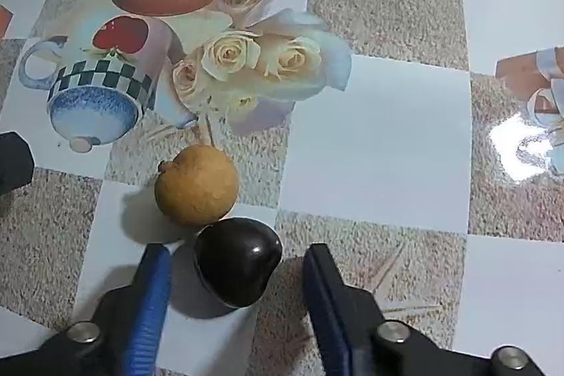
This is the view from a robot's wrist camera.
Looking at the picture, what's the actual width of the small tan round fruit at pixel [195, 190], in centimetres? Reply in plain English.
Measured across, the small tan round fruit at pixel [195, 190] comes to 2.6 centimetres.
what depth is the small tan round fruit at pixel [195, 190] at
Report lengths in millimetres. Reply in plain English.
Along the camera's viewing axis, the small tan round fruit at pixel [195, 190] is 121 millimetres out.
